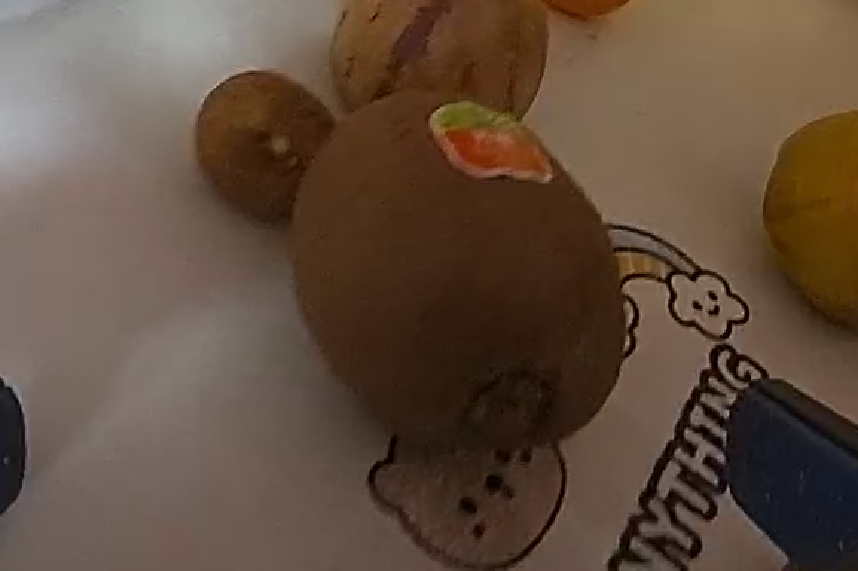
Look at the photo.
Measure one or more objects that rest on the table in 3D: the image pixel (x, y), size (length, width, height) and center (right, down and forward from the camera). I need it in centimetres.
1. brown kiwi fruit: [449, 272], [5.6, 3.7, 4.8], [-0.1, 0.6, 17.3] cm

